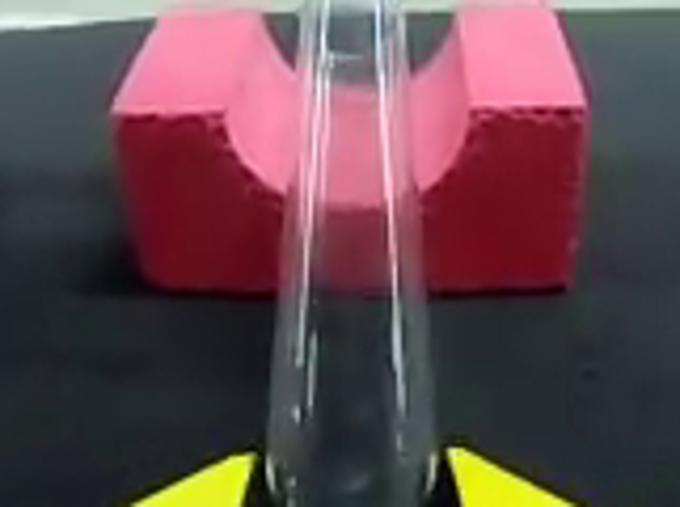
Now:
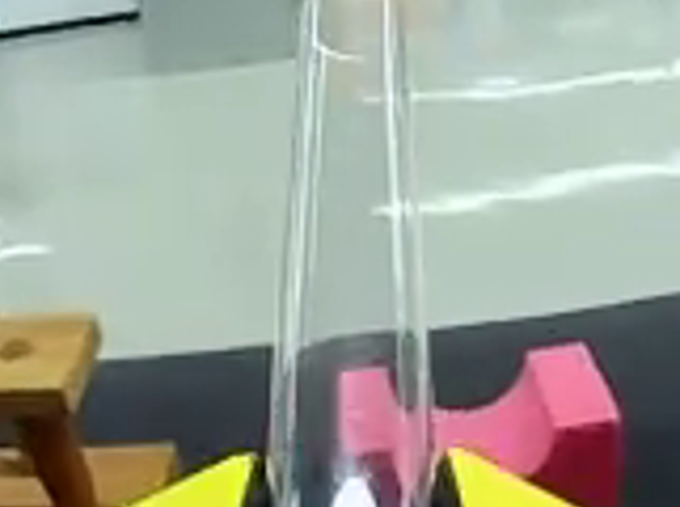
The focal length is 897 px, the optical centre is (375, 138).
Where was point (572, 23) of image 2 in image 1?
out of view
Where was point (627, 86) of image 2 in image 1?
out of view
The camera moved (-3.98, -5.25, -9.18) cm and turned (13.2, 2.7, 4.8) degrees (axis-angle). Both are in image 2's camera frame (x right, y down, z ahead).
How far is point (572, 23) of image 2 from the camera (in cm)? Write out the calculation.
Match in image 1: out of view, so can't triangulate
Depth ≈ 401.3 cm
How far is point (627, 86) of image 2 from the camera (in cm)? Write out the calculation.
Match in image 1: out of view, so can't triangulate
Depth ≈ 322.6 cm
